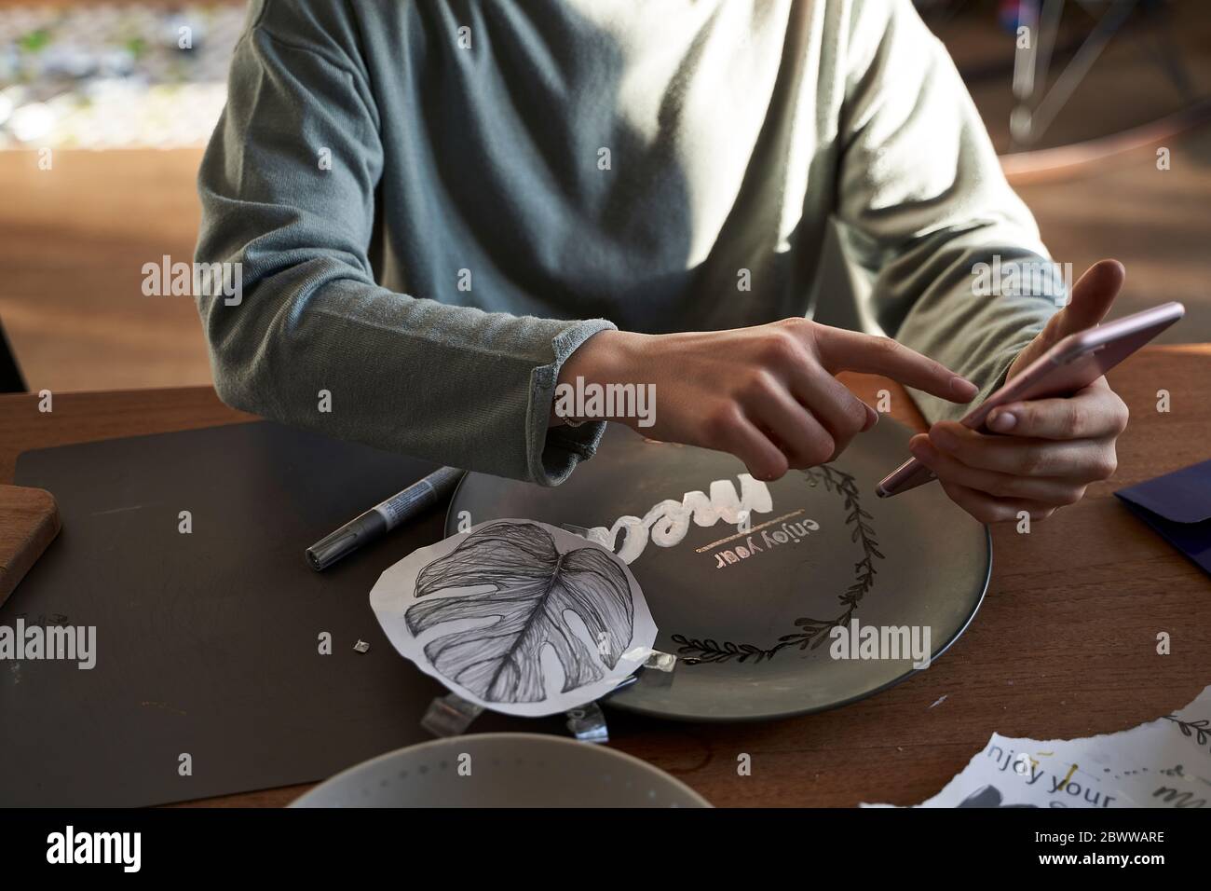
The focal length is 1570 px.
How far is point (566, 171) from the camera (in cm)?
96.3
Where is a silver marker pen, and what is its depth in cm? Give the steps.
Position in the image: (383, 518)
Opposite edges: (307, 563), (464, 471)
Size in the image = √((464 − 307)² + (563 − 471)²) = 182 px
Actual size ≈ 8.8 cm
Depth = focal length × actual size / size in the image = 1570 × 8.8 / 182 = 75.9 cm
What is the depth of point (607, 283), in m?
0.988
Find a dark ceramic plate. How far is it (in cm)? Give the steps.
Position in the image: (766, 568)
Opposite edges: (451, 514), (979, 606)
Size in the image = √((979 − 451)² + (606 − 514)²) = 536 px
Actual size ≈ 25.5 cm
Depth = focal length × actual size / size in the image = 1570 × 25.5 / 536 = 74.7 cm
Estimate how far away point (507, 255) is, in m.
0.980
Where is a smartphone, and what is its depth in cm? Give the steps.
Position in the image: (1054, 376)
Opposite edges: (875, 490), (1179, 303)
Size in the image = √((1179 − 875)² + (490 − 303)²) = 357 px
Actual size ≈ 15.5 cm
Depth = focal length × actual size / size in the image = 1570 × 15.5 / 357 = 68.2 cm
